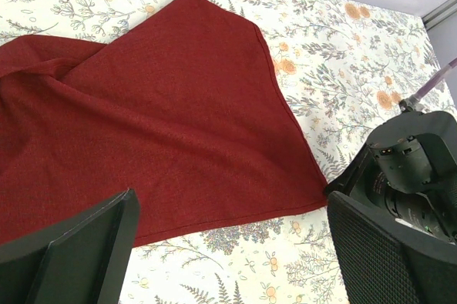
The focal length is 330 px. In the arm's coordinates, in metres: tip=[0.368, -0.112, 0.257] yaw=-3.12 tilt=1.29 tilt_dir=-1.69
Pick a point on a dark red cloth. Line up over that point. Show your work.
Dark red cloth: pixel (78, 119)
Spot straight below the gripper: (131, 248)
Gap right in the image ≈ -0.074 m
Gap up in the image ≈ 0.131 m
Image right, in the arm's axes = (cos(yaw), sin(yaw)) = (cos(-3.12), sin(-3.12)) = (-1.000, -0.022)
Image up, in the arm's axes = (-sin(yaw), cos(yaw)) = (0.022, -1.000)
Move = gap right × image right + gap up × image up = -0.074 × (-1.000, -0.022) + 0.131 × (0.022, -1.000) = (0.077, -0.129) m
Goal = tip + move = (0.368, -0.112) + (0.077, -0.129) = (0.445, -0.241) m
Length of the move = √(0.077² + (-0.129)²) = 0.150 m
Lined up before moving (within 0.02 m)? 0.150 ≥ 0.02, so no
